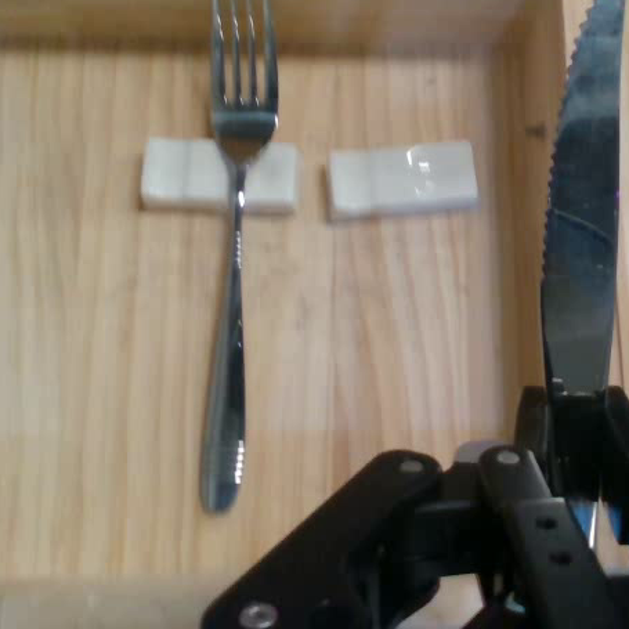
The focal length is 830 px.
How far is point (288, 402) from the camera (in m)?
0.402
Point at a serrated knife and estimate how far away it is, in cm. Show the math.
Position in the image: (584, 230)
Opposite edges: (551, 177), (618, 179)
Size in the image = √((618 − 551)² + (179 − 177)²) = 67 px
Physical size ≈ 1.4 cm
Distance from the camera = focal length × physical size ÷ size in the image = 830 × 1.4 ÷ 67 = 17.3 cm
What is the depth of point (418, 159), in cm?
42.2
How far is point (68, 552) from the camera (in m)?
0.380
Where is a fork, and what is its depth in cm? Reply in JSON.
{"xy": [237, 256], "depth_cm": 41.2}
